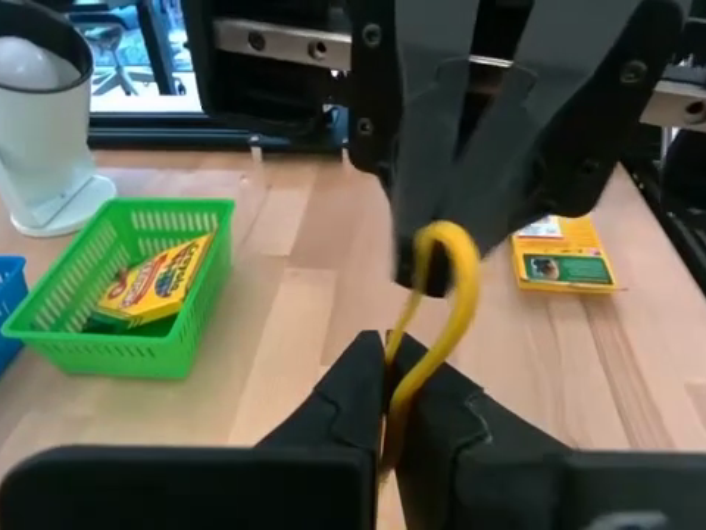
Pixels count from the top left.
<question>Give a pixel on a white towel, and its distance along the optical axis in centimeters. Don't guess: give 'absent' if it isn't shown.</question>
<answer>absent</answer>
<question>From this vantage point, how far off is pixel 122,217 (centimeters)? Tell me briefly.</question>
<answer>Looks like 39.7 cm.</answer>
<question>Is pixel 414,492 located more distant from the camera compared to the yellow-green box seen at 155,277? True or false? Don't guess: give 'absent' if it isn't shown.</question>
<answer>False.</answer>
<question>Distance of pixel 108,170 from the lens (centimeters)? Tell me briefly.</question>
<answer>Approximately 55.4 cm.</answer>
